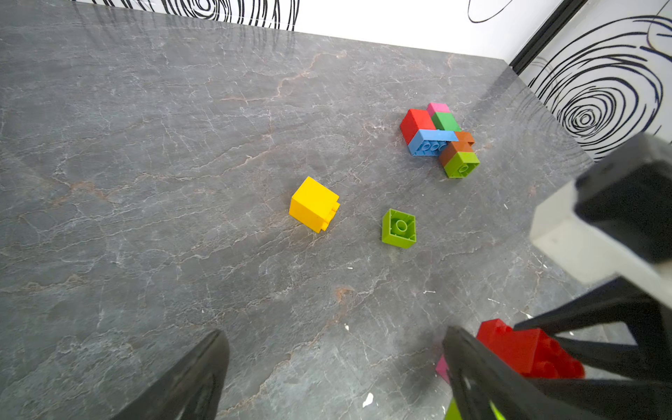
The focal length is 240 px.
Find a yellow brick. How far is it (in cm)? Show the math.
Position in the image: (313, 206)
Edges: (295, 192), (333, 217)
Apparent size = sqrt((333 - 295)^2 + (217 - 192)^2) = 45 px
True size ≈ 4.4 cm
Distance from the camera = focal length * true size / apparent size = 240 * 4.4 / 45 = 23.5 cm
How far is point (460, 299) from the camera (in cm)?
26.2
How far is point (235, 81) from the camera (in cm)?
32.6
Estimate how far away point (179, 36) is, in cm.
33.8
